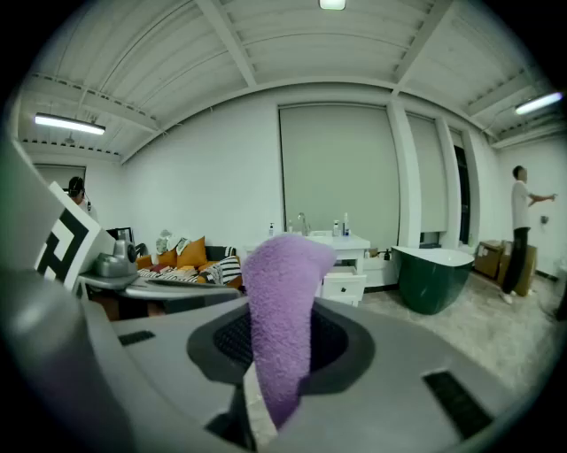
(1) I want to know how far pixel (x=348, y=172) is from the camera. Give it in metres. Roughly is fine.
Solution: Depth: 1.5 meters.
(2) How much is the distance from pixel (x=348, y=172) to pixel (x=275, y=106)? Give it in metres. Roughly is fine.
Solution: It comes to 1.2 meters.
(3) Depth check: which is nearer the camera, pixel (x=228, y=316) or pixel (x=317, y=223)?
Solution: That's pixel (x=228, y=316).
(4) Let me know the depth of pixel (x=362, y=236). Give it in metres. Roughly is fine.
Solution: Around 1.6 meters.
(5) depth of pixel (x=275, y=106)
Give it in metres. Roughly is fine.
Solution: 1.3 meters, roughly.
